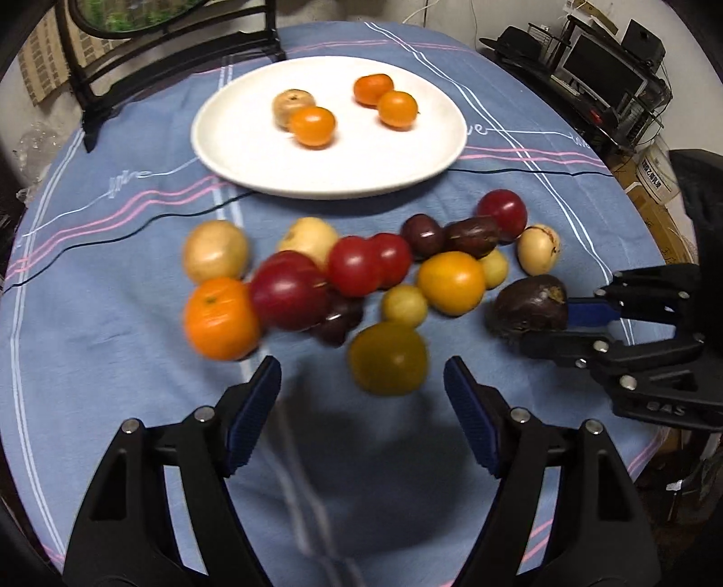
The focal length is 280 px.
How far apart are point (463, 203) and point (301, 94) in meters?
0.178

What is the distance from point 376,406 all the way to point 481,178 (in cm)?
21.1

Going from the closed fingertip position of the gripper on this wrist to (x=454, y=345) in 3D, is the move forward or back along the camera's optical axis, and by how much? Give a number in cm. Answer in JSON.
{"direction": "forward", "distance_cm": 2.9}

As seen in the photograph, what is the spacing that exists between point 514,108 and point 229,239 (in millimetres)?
404

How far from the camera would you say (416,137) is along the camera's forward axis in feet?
0.775

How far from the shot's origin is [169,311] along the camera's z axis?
151mm

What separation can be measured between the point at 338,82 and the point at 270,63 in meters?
0.171

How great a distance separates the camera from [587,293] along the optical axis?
18.4cm

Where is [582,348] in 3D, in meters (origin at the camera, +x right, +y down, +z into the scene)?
(0.108, 0.030, 0.101)

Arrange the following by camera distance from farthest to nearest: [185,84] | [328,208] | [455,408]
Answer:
[185,84], [328,208], [455,408]

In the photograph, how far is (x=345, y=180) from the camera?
7.98 inches

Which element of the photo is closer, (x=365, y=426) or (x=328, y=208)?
(x=365, y=426)

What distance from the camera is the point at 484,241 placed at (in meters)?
0.161

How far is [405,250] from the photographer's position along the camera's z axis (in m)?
0.160

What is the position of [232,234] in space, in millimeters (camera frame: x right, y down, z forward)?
(-79, -32, 155)

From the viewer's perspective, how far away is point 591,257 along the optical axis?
7.89 inches

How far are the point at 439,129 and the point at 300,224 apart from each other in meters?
0.181

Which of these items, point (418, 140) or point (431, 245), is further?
point (418, 140)

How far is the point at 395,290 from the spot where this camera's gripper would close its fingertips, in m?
0.044

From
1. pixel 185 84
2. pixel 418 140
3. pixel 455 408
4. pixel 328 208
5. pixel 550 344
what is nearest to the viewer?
pixel 455 408

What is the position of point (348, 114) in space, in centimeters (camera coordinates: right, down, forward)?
(-1.3, -17.4, 24.3)

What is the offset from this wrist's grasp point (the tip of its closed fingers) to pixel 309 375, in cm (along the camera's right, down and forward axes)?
(-2.8, 1.5, 1.6)

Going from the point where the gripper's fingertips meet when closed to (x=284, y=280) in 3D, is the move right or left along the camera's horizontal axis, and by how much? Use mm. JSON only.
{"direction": "left", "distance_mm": 33}

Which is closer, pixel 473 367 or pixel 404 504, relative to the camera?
pixel 404 504

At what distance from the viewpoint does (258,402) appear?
0.086 metres

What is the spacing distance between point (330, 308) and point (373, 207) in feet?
0.306

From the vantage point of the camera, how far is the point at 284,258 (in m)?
0.122
